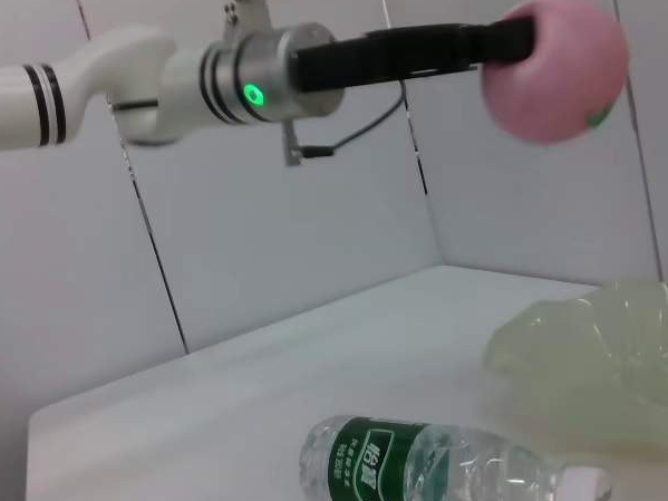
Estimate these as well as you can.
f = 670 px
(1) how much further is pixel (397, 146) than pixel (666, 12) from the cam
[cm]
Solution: 41.8 cm
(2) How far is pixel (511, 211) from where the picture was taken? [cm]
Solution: 84.5 cm
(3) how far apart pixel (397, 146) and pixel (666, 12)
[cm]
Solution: 46.0 cm
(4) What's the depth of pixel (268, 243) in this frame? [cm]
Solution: 93.4 cm
